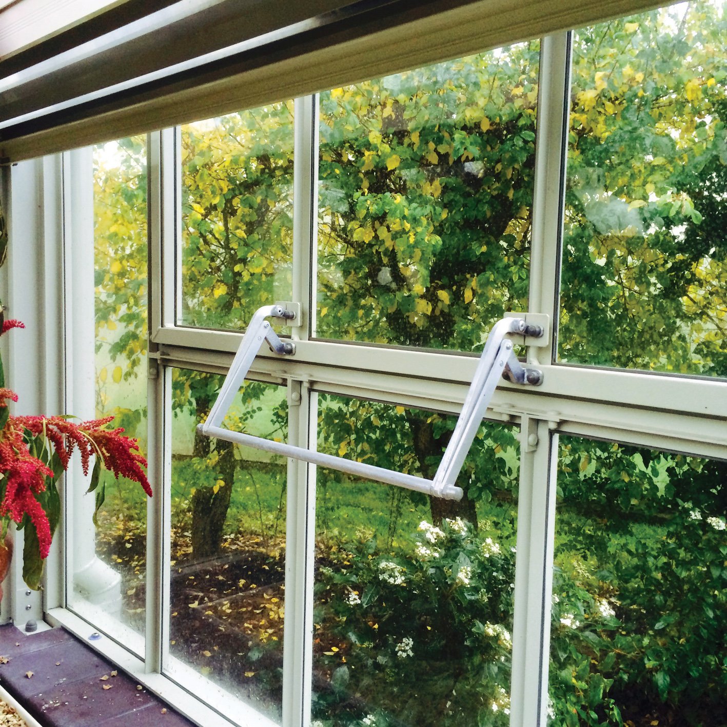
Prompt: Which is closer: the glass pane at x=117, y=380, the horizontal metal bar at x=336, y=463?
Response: the horizontal metal bar

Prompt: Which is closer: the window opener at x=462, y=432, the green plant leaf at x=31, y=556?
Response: the window opener

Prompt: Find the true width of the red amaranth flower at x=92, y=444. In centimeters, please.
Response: 11.0 cm

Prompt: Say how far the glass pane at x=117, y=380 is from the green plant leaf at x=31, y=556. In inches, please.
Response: 37.2 in

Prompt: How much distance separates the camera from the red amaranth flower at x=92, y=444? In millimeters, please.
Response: 2072 mm

